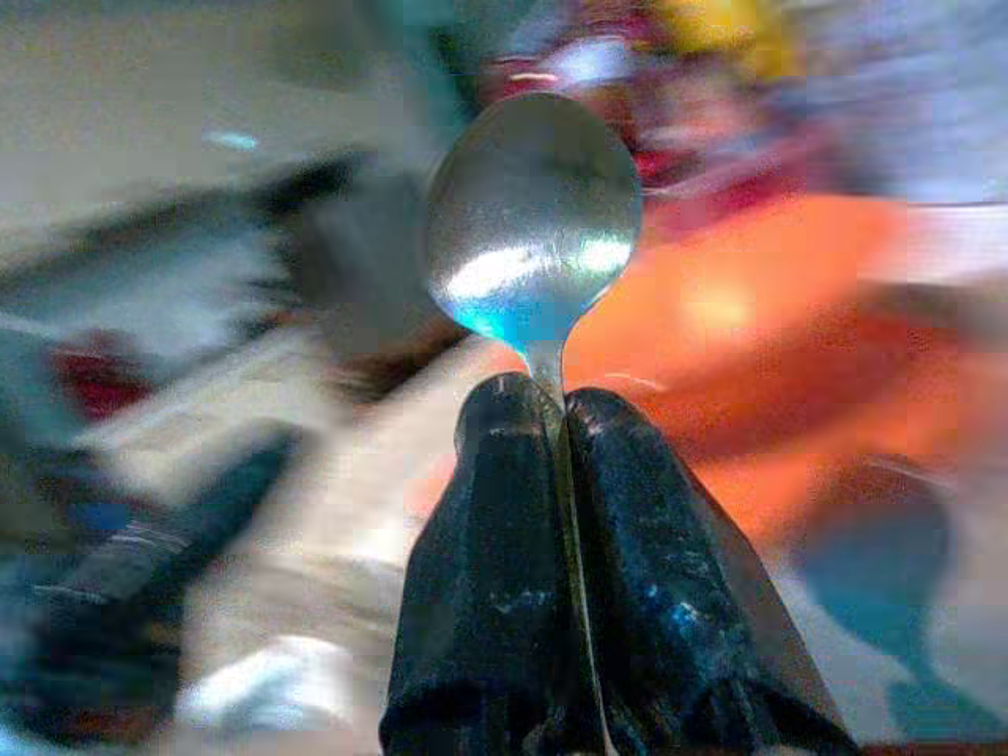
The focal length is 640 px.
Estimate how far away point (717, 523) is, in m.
0.066
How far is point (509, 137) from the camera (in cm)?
12.3
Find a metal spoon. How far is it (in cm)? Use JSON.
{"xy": [533, 213], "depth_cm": 12.0}
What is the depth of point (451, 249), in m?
0.121
